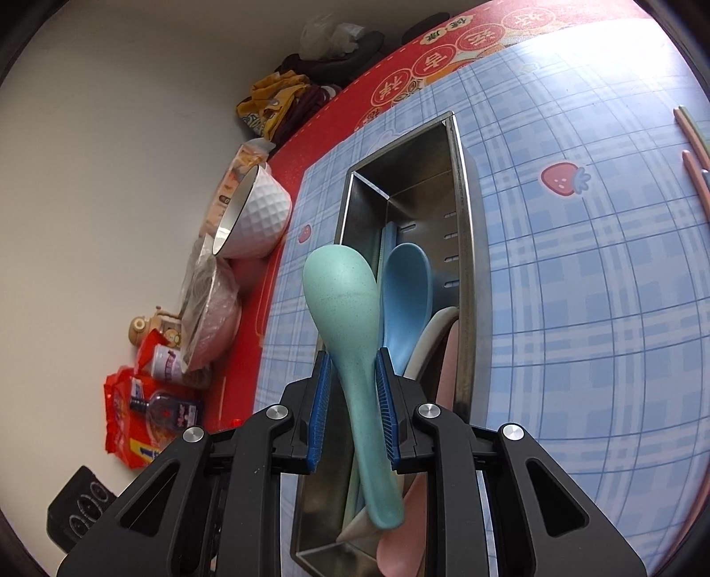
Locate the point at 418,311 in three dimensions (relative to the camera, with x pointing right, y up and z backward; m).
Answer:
(0.037, -0.009, -0.145)

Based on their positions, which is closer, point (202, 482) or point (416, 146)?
point (202, 482)

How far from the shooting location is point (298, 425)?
0.247 ft

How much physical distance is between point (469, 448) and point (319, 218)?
27.9cm

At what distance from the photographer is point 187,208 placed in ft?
2.098

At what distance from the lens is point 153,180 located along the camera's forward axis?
0.569 meters

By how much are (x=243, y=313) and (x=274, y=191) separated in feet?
0.619

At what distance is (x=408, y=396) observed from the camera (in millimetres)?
89

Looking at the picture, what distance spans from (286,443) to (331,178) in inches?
12.01

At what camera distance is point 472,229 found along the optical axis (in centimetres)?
10.3

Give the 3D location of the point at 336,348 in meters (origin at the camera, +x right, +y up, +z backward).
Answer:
(-0.006, -0.024, -0.120)

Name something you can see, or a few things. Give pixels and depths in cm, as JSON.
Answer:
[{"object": "open tray", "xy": [466, 266], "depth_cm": 10.1}, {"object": "blue spoon", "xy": [406, 297], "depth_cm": 15.4}, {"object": "green spoon", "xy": [350, 337], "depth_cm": 12.0}]

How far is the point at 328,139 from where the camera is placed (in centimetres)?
37.2

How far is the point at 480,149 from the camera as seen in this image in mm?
156

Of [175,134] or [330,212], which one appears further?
[175,134]

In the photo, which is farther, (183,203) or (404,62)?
(183,203)

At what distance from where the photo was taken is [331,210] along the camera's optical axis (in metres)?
0.284

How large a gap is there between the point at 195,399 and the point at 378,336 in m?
0.490
